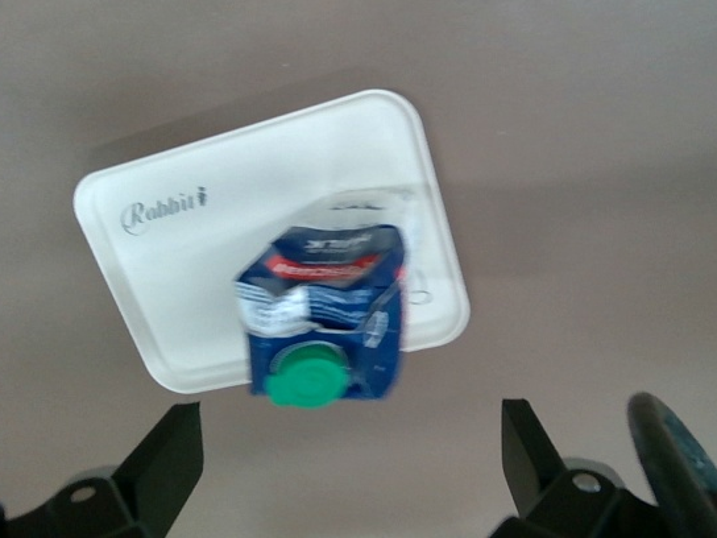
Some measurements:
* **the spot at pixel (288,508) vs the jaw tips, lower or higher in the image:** lower
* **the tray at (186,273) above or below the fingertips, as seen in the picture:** above
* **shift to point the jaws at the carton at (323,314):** 1.9 centimetres to the left, 0.6 centimetres up
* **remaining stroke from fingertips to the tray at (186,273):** 28.0 centimetres
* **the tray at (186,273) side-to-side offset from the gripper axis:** 15.9 centimetres to the left
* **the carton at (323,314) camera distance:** 24.9 centimetres
